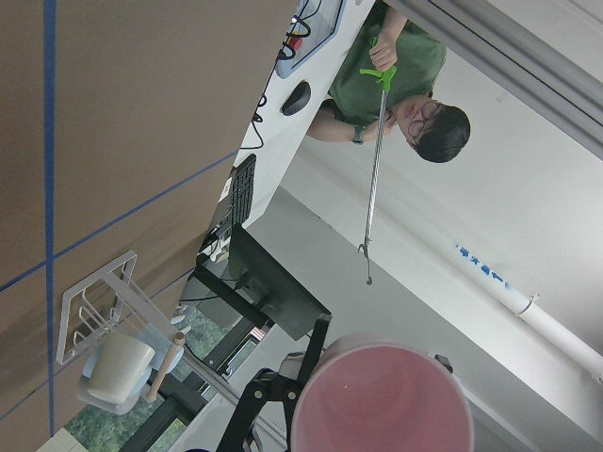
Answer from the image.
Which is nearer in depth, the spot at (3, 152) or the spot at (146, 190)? spot at (3, 152)
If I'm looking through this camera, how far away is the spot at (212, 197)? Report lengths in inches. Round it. 35
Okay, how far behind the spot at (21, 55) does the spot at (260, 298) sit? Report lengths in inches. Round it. 39
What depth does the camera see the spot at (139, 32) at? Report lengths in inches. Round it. 16
